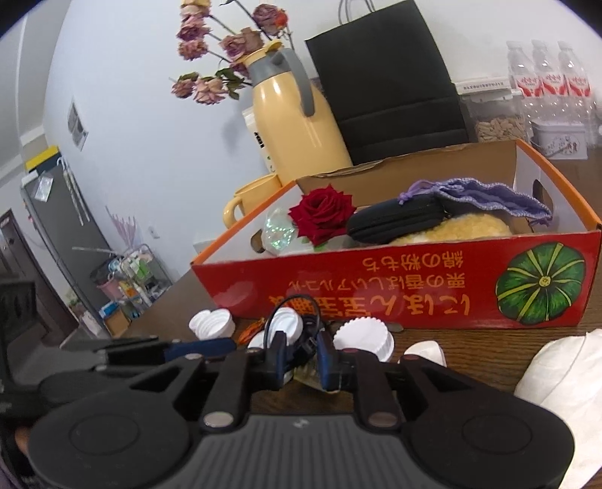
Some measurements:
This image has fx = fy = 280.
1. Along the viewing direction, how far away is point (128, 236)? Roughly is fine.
1.75 m
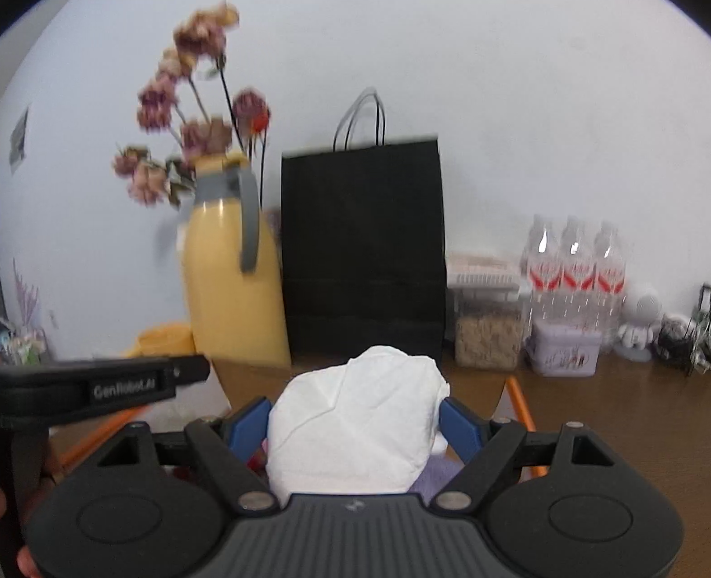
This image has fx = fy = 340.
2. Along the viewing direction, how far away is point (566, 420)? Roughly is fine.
0.31 m
